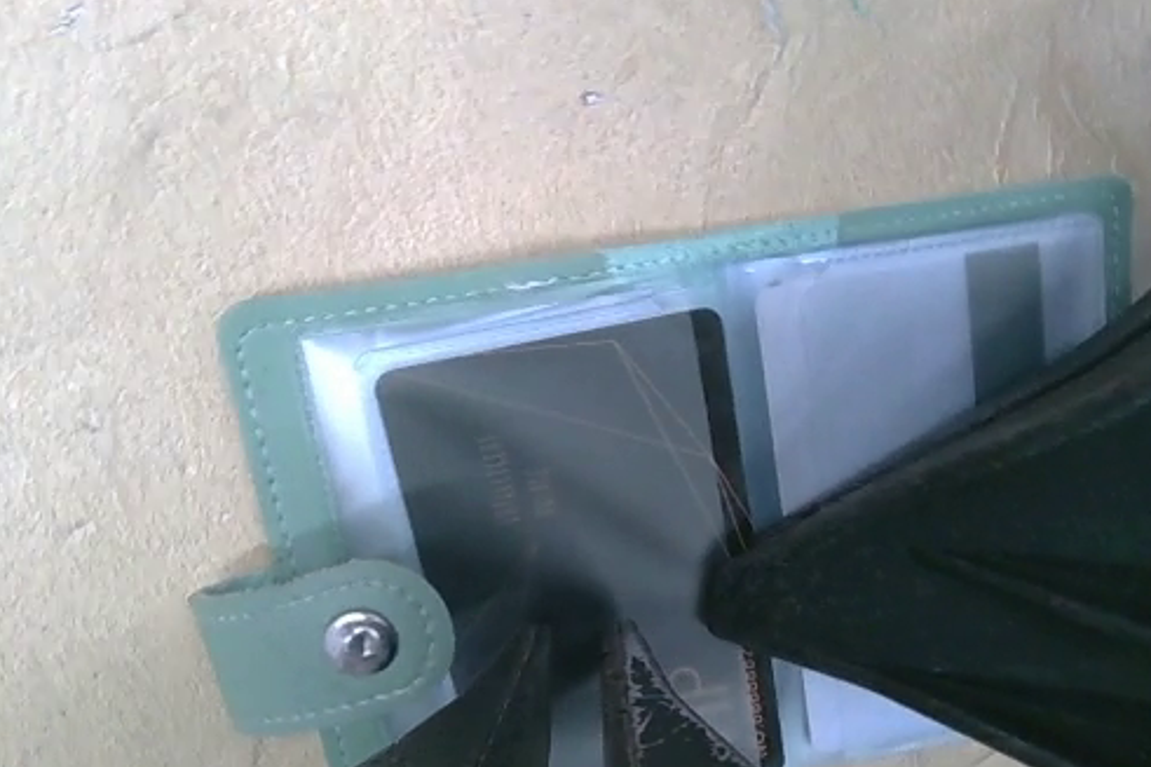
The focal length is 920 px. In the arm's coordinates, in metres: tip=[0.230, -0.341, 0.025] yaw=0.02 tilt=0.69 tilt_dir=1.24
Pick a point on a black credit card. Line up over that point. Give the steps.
Black credit card: pixel (575, 458)
Where the gripper would land: (564, 628)
Offset right in the image ≈ 0.003 m
Offset up in the image ≈ 0.029 m
Image right, in the arm's axes = (cos(yaw), sin(yaw)) = (cos(0.02), sin(0.02)) = (1.000, 0.020)
Image up, in the arm's axes = (-sin(yaw), cos(yaw)) = (-0.020, 1.000)
Move = offset right · image right + offset up · image up = 0.003 · (1.000, 0.020) + 0.029 · (-0.020, 1.000) = (0.002, 0.029) m
Goal = tip + move = (0.230, -0.341) + (0.002, 0.029) = (0.232, -0.312) m
Length of the move = √(0.002² + 0.029²) = 0.029 m
Lined up before the move (within 0.02 m)? 0.029 ≥ 0.02, so no
